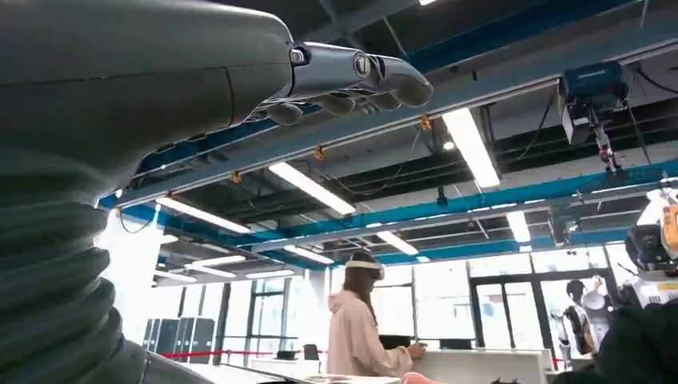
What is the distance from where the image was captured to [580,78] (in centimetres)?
191.7

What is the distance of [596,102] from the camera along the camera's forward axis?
6.399 feet

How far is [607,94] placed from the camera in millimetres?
1910

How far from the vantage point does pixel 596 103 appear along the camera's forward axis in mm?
1955

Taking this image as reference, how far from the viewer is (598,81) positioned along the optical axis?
6.203 feet

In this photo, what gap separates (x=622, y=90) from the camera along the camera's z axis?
188.1 cm
